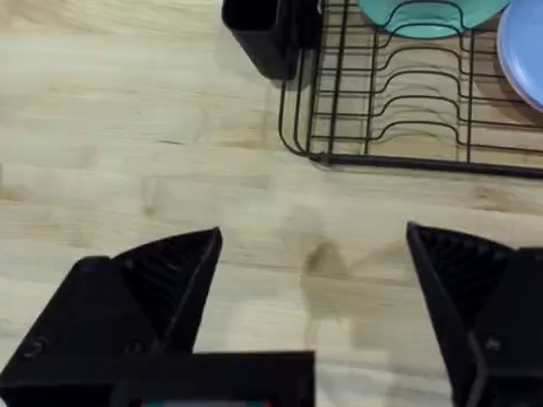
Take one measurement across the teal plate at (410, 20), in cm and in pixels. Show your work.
Actual size ≈ 13.0 cm
Edge pixels: (369, 19), (489, 19)
Apparent size = 489 − 369 = 120 px
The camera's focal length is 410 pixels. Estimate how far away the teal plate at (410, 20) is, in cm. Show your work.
Distance = focal length × actual size ÷ apparent size = 410 × 13.0 ÷ 120 = 44.4 cm
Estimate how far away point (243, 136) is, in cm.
49.1
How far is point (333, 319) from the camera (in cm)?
44.9
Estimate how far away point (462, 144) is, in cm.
46.1
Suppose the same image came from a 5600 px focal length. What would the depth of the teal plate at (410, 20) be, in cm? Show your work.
Distance = focal length × actual size ÷ apparent size = 5600 × 13.0 ÷ 120 = 606.7 cm
